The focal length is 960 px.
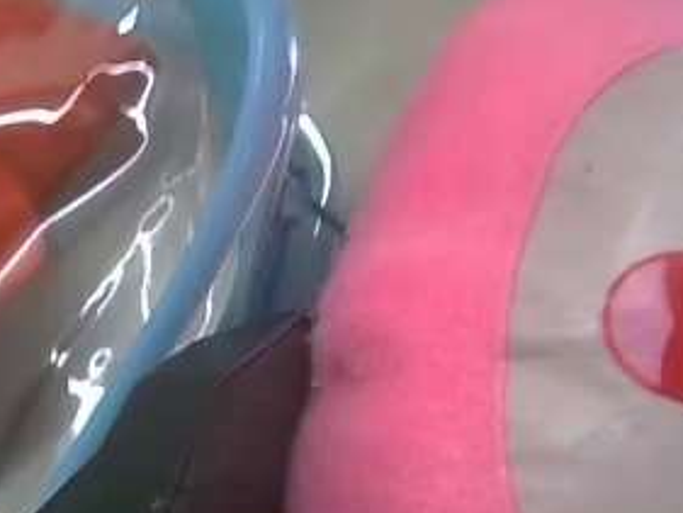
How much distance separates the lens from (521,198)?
0.080m

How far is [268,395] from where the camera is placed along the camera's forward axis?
0.260 ft

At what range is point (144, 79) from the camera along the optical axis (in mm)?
154

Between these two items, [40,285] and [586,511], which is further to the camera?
[40,285]

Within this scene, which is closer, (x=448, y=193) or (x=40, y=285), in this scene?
(x=448, y=193)

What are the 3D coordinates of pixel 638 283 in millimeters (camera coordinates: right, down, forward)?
(24, 2, 74)

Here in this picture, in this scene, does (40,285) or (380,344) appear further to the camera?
(40,285)

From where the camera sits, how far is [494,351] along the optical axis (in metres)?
0.074

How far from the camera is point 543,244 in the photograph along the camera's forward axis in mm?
77

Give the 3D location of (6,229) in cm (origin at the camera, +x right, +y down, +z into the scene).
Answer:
(-4.7, -0.4, 14.7)

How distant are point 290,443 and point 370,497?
1.1 cm

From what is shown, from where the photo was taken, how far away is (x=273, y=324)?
86 millimetres

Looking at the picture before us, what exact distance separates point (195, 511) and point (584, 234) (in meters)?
0.037

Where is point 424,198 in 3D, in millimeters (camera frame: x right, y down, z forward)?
(8, -5, 85)

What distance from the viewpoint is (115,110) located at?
0.502 feet

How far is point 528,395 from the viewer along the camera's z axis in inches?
2.82

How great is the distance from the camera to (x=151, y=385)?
2.96 inches

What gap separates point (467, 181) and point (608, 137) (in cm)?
1.3

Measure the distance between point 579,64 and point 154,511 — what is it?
2.15 inches

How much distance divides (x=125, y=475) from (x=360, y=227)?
1.33 inches
